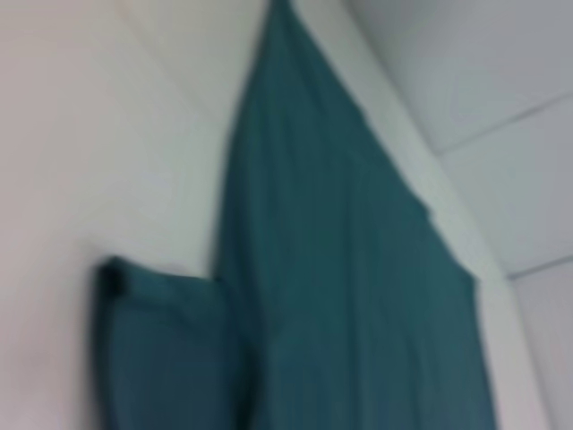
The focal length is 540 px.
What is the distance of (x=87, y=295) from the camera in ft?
0.724

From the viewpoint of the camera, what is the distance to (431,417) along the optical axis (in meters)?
0.489

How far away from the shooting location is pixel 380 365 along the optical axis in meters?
0.438

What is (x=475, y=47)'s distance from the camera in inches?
34.49

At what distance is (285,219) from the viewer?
0.391 metres

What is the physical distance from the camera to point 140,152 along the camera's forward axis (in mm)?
284

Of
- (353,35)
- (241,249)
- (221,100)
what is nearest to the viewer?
(241,249)

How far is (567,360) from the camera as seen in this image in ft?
3.343

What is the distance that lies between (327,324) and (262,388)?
108mm

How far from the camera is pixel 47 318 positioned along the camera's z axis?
0.201m

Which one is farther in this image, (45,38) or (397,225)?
(397,225)

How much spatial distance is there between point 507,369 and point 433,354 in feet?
1.168

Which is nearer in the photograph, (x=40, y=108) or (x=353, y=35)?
(x=40, y=108)

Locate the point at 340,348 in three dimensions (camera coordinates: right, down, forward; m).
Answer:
(0.043, 0.093, 0.389)

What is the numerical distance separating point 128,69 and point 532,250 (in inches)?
40.83

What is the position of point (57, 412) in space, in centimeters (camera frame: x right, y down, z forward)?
(-7.7, 6.7, 19.1)

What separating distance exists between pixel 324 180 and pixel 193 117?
0.173 metres
